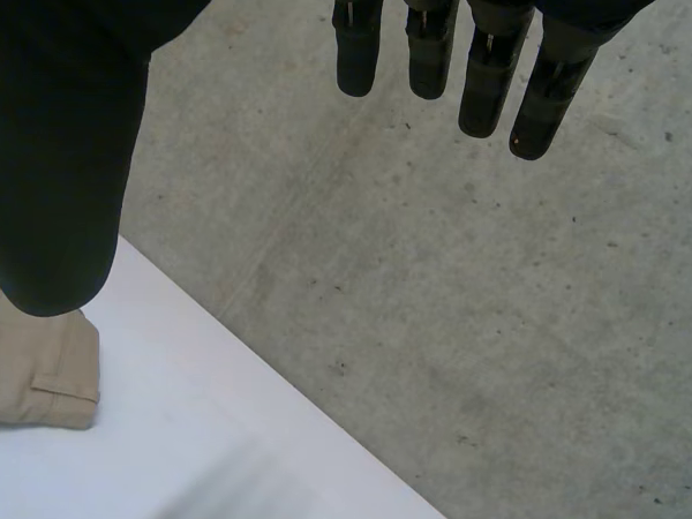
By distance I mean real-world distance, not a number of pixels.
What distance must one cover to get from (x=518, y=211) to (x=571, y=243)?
0.081 metres

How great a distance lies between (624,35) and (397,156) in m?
0.331

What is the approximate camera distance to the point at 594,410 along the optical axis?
607 mm

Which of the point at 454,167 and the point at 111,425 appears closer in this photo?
the point at 111,425

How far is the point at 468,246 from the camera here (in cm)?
64.6

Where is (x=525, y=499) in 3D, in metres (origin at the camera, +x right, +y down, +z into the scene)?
(0.249, 0.335, 0.630)

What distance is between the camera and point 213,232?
0.747 m

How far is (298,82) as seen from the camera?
2.319 feet

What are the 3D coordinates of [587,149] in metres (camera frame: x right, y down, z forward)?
(0.323, -0.147, 0.607)

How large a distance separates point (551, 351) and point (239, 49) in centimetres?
66.0

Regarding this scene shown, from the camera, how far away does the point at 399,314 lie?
0.672 meters

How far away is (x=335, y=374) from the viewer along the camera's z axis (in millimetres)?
698

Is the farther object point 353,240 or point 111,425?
point 353,240

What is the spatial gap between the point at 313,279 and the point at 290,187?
14.9 cm

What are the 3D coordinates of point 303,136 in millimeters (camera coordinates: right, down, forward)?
(-65, -191, 706)

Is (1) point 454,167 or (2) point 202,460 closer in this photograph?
(2) point 202,460

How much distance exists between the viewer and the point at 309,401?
0.700 metres

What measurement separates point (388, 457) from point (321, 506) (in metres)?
0.200

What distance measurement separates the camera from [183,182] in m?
0.759

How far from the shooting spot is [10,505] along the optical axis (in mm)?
301
